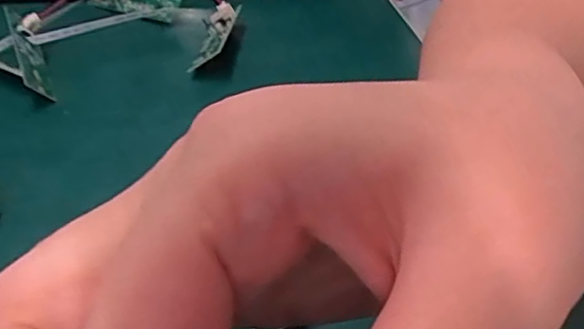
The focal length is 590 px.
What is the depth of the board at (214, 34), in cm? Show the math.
Edge pixels: (221, 5), (190, 73)
True span ≈ 4.5 cm
Span in the image = √((221 - 190)² + (73 - 5)²) = 75 px
Distance from the camera = focal length · true span / span in the image = 590 · 4.5 / 75 = 35.4 cm
